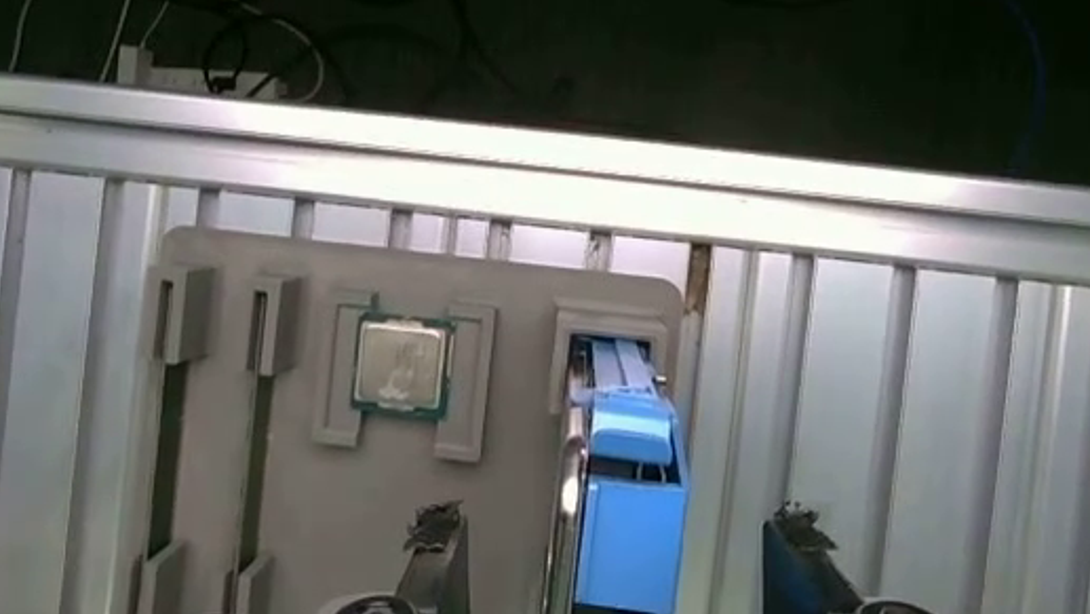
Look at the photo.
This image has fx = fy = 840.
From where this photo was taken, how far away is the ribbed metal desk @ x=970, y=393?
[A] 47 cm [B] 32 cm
B

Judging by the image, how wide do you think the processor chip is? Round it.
4 cm

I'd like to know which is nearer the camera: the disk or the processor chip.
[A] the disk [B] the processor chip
A

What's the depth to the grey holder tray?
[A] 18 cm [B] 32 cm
B

